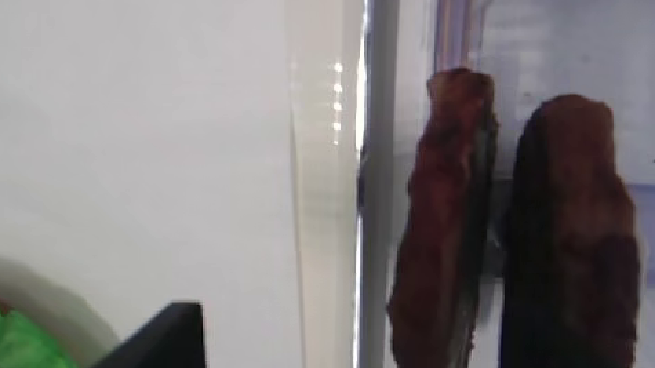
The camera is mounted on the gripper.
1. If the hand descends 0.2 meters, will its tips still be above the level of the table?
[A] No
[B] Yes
[A]
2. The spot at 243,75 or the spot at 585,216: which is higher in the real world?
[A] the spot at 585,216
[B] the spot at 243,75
[A]
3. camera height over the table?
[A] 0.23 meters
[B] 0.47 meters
[A]
